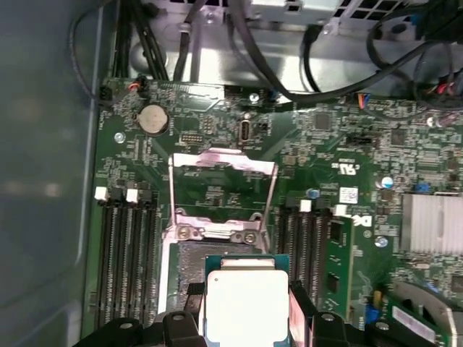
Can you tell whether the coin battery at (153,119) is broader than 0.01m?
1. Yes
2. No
1
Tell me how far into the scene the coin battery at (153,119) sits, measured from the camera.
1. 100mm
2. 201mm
2
